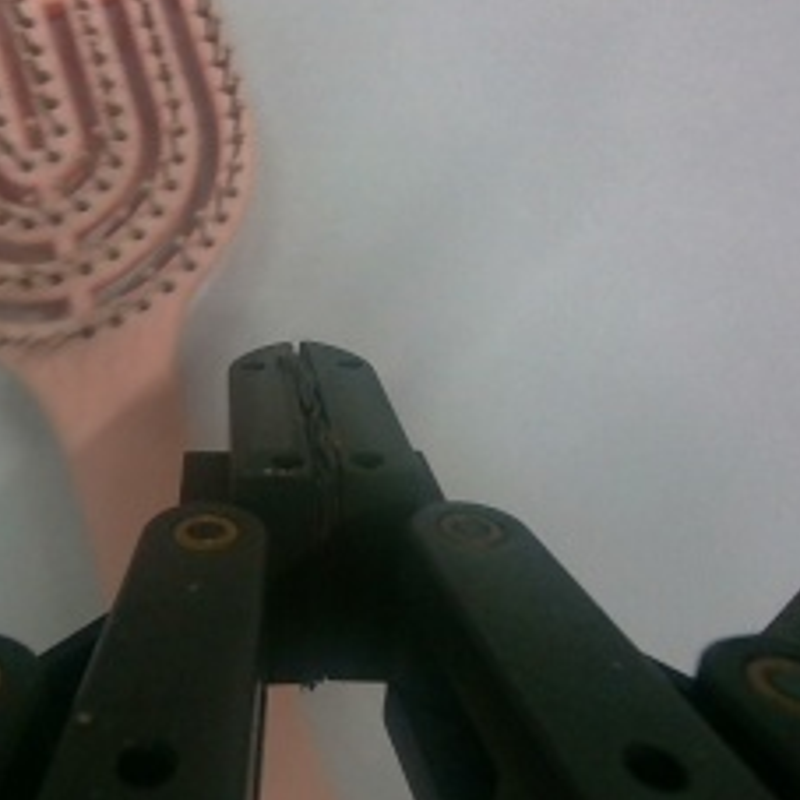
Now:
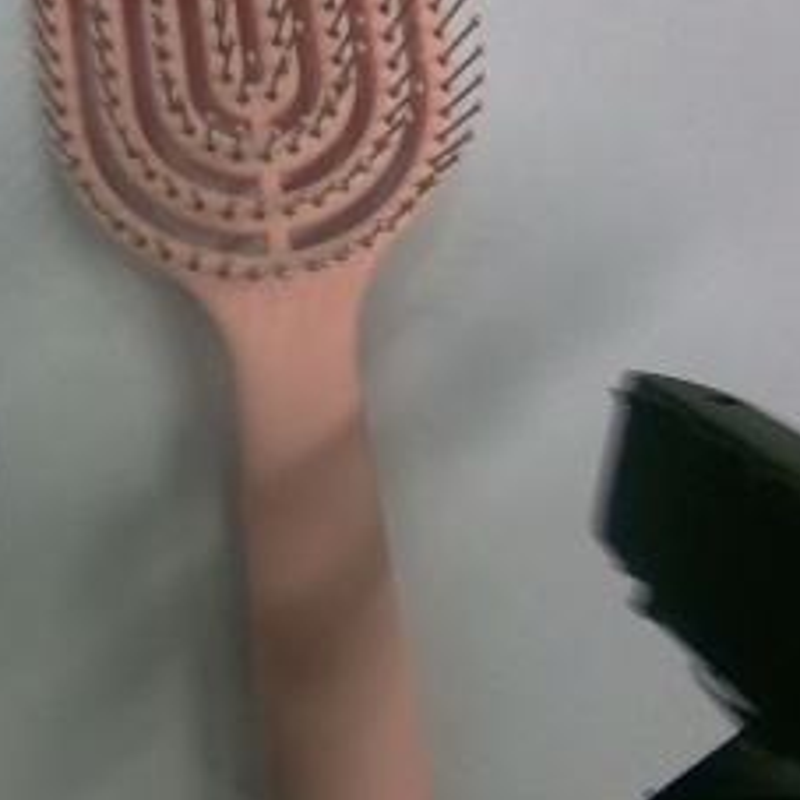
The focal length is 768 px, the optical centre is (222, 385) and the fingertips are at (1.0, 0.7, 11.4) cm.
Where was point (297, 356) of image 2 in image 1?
[113, 409]
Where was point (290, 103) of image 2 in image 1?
[75, 162]
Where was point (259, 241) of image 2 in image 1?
[61, 305]
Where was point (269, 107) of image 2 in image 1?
[54, 169]
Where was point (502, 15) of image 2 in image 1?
[290, 32]
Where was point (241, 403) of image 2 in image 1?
[67, 461]
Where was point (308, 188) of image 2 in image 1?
[102, 243]
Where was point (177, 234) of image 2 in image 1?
out of view
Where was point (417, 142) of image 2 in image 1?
[213, 175]
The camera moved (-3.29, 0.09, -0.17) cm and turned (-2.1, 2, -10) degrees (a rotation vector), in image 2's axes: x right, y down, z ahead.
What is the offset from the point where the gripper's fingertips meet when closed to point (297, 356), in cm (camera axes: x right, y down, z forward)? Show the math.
In image 1: (113, 409)
Lens distortion: small
Corrected for the turn = (113, 409) rotated by (2.1, -2, 10) degrees = (86, 359)
Shift in x = 86 - 297 = -211 px
Pixels from centre = 86 - 222 = -136 px
Depth = (focal length · move right - pixels from centre · move ahead) / shift = (768 · (-3.29) - (-136) · (-0.17)) / (-211) = (-2526.72 - 23.12) / (-211) = -2549.84 / (-211) = 12.1 cm
Right of the camera = (x - centre x) · depth / focal length = (297 - 222) · 12.1 / 768 = 1.2 cm
Down from the camera = (y - centre y) · depth / focal length = (356 - 385) · 12.1 / 768 = -0.5 cm
From the fingertips = (right, down, depth) - fingertips = (1.2, -0.5, 12.1) - (1.0, 0.7, 11.4) = (0.2, -1.2, 0.7) cm
Would the fingertips close on that exact spot? maybe
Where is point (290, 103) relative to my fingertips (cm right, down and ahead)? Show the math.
In image 1: (75, 162)
Lens distortion: small
Corrected for the turn = (75, 162) rotated by (2.1, -2, 10) degrees = (90, 105)
Shift in x = 90 - 290 = -200 px
Pixels from centre = 90 - 222 = -132 px
Depth = (focal length · move right - pixels from centre · move ahead) / shift = (768 · (-3.29) - (-132) · (-0.17)) / (-200) = (-2526.72 - 22.44) / (-200) = -2549.16 / (-200) = 12.7 cm
Right of the camera = (x - centre x) · depth / focal length = (290 - 222) · 12.7 / 768 = 1.1 cm
Down from the camera = (y - centre y) · depth / focal length = (103 - 385) · 12.7 / 768 = -4.7 cm
From the fingertips = (right, down, depth) - fingertips = (1.1, -4.7, 12.7) - (1.0, 0.7, 11.4) = (0.1, -5.4, 1.3) cm
Would the fingertips close on that exact spot? no
